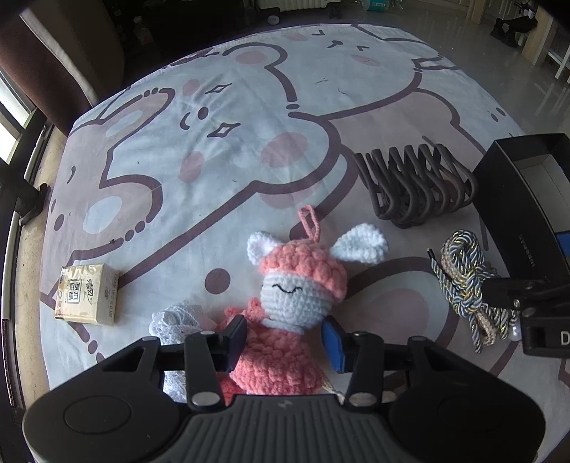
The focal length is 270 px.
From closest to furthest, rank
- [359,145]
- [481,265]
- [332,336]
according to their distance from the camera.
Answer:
[332,336], [481,265], [359,145]

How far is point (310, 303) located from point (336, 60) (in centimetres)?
36.5

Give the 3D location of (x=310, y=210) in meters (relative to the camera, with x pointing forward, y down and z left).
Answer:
(0.205, -0.039, -0.021)

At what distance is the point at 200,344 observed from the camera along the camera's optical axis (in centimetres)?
9.2

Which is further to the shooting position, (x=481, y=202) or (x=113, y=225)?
(x=113, y=225)

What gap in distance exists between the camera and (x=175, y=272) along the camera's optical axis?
21.0 centimetres

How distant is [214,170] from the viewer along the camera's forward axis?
24.2cm

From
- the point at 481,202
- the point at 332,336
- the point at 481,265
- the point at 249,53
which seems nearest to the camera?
the point at 332,336

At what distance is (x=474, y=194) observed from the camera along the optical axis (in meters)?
0.16

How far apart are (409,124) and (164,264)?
0.955 feet

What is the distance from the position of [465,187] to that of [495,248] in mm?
77

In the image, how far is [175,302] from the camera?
0.20 meters

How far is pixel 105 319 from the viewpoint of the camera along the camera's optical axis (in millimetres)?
191

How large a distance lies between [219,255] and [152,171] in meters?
0.14

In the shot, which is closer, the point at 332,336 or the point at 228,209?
the point at 332,336

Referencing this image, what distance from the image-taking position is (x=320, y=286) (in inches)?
5.91

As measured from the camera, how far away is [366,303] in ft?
0.61

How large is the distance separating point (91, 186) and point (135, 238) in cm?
13.6

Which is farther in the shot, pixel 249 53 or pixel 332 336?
pixel 249 53

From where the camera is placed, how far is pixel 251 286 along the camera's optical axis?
0.20 m

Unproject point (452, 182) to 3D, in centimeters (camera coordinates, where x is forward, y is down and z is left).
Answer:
(16.9, -6.0, -13.0)

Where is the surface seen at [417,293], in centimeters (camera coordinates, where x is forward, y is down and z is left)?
(18.5, 2.6, -10.2)

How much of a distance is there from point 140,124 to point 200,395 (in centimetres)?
36.9
